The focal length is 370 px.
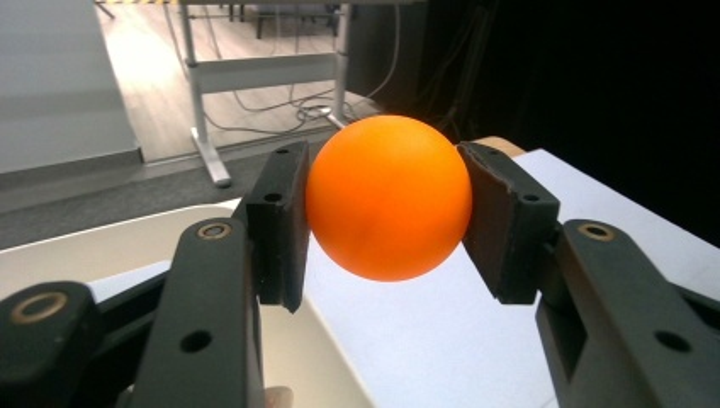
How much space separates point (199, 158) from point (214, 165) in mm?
168

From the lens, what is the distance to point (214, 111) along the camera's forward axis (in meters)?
2.159

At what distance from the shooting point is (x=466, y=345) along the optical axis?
0.344 meters

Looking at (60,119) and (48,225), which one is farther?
(60,119)

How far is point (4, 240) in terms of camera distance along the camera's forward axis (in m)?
1.228

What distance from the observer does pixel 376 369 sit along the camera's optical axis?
1.033 ft

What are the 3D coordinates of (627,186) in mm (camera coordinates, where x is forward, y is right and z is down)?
(1221, 895, -60)

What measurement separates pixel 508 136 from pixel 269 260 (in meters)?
1.709

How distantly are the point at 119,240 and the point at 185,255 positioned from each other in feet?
0.637

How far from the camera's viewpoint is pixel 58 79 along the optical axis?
4.406 feet

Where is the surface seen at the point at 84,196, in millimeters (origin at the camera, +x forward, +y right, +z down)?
(1442, -1088, -31)

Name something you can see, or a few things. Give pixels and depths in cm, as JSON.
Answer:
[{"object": "orange ball", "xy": [388, 198], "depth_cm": 8.7}]

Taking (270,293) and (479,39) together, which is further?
(479,39)

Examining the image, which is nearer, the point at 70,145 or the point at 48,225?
the point at 48,225

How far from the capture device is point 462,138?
67.55 inches

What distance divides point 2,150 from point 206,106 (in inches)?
39.45

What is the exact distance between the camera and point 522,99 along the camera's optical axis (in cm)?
151.6

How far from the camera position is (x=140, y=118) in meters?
2.010
